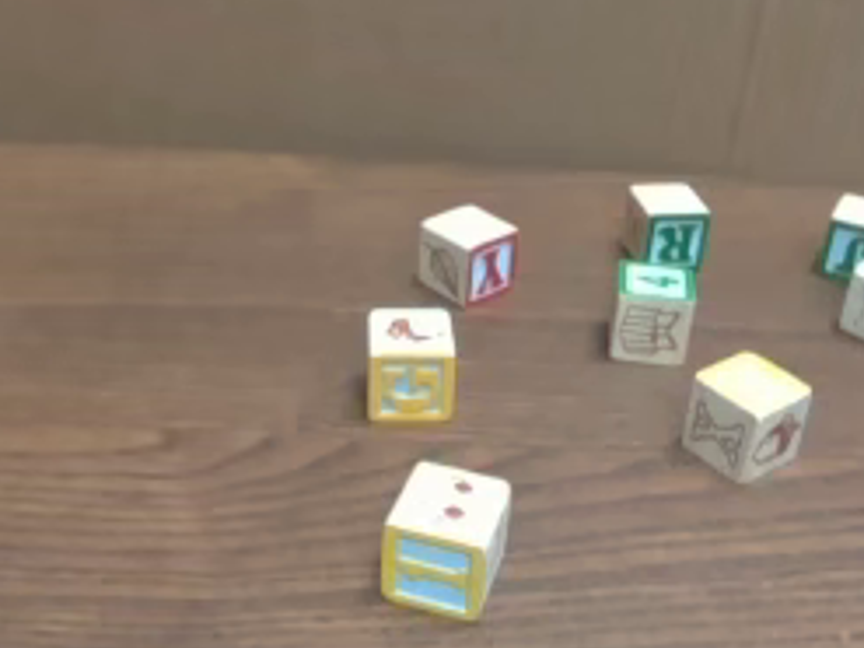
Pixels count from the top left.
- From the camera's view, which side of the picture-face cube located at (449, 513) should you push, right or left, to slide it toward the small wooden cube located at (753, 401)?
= left
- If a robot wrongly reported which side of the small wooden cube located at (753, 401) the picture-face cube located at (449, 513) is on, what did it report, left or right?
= right
